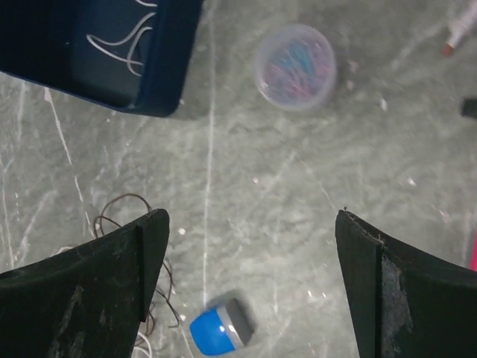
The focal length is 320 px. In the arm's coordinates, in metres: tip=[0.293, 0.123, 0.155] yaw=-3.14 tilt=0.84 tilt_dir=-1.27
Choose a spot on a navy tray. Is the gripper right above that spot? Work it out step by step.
Navy tray: at (43, 52)
Spot straight below the gripper: (309, 186)
Offset right in the picture ≈ -0.296 m
Offset up in the picture ≈ 0.141 m
Picture right, in the arm's axes = (cos(yaw), sin(yaw)) = (cos(-3.14), sin(-3.14)) = (-1.000, -0.002)
Picture up, in the arm's axes = (-sin(yaw), cos(yaw)) = (0.002, -1.000)
Move = offset right × picture right + offset up × picture up = -0.296 × (-1.000, -0.002) + 0.141 × (0.002, -1.000) = (0.296, -0.140) m
New position = tip + move = (0.293, 0.123) + (0.296, -0.140) = (0.589, -0.017) m
Length of the move = √(0.296² + (-0.140)²) = 0.327 m
Lined up (within 0.02 m)? 0.327 ≥ 0.02, so no
